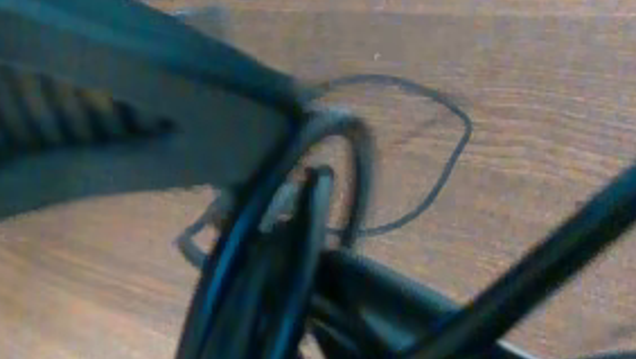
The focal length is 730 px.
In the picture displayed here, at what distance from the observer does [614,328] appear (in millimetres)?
424

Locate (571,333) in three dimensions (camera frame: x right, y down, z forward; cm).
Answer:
(13.6, 8.5, 43.3)

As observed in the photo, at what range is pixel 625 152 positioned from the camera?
455 millimetres

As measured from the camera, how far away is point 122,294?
586mm

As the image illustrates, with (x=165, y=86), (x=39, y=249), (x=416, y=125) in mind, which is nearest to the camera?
(x=165, y=86)

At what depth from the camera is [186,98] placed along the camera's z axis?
8.2 cm

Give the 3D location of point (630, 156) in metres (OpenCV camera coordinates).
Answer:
(0.172, -0.012, 0.453)

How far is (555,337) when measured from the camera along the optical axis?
435 millimetres

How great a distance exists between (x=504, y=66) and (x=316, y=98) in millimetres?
127

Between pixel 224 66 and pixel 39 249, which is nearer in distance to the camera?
pixel 224 66

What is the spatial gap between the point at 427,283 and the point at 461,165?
0.08 m

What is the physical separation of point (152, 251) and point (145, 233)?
19 millimetres

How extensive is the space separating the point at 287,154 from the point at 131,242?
1.761 feet

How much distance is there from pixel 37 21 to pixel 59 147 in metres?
0.02

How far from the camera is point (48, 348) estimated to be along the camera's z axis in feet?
1.98

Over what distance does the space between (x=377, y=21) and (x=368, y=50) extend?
0.02 meters

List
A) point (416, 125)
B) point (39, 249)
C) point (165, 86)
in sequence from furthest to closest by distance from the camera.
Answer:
point (39, 249) → point (416, 125) → point (165, 86)

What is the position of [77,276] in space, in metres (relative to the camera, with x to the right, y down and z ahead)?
(-0.211, 0.085, 0.616)

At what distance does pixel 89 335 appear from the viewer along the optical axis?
0.59 metres

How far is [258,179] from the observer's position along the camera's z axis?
90 millimetres

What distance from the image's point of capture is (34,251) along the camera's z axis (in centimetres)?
65.2

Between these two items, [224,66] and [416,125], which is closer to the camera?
[224,66]

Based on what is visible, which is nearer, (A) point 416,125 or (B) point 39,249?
(A) point 416,125
